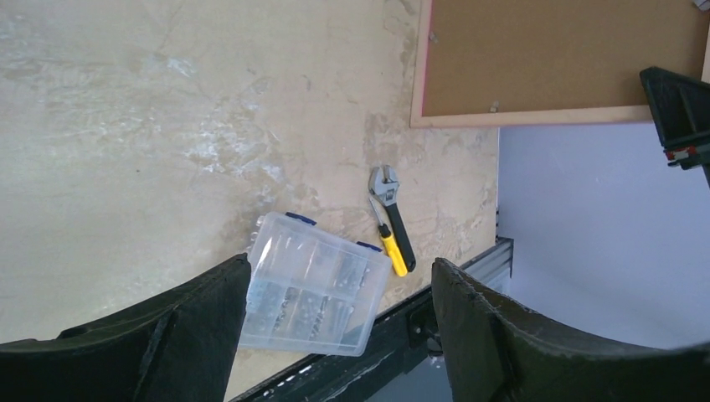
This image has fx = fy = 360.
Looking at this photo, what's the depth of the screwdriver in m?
0.521m

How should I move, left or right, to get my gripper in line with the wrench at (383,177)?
Right

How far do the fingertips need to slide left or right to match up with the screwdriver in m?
0.048m to the right

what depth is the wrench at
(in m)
0.511m

